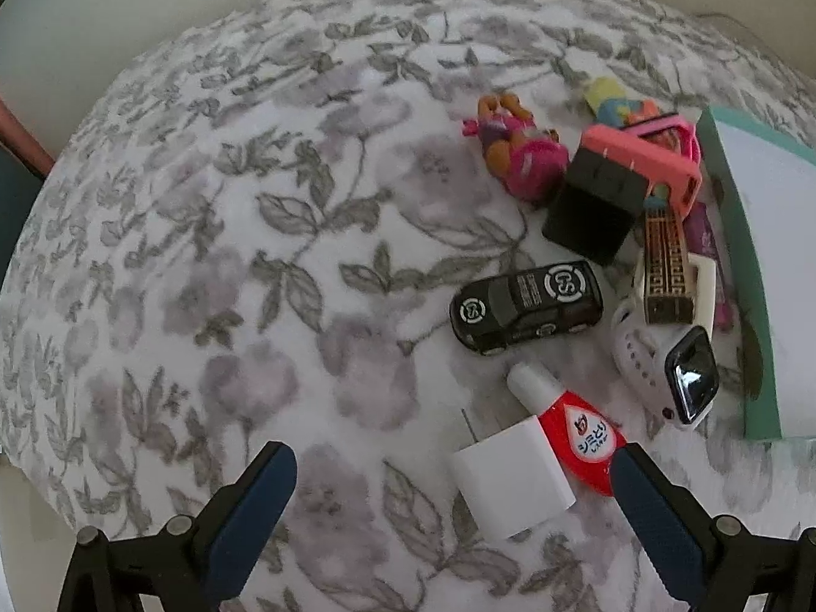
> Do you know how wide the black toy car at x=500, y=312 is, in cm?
Something like 3.2 cm.
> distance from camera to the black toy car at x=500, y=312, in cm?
Close to 16.9 cm.
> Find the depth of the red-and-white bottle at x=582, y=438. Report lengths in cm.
The red-and-white bottle at x=582, y=438 sits about 15.2 cm away.
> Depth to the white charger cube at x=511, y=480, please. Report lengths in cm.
14.4 cm, roughly.
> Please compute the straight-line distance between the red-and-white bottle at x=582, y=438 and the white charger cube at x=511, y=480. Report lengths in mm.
About 36 mm, straight-line.
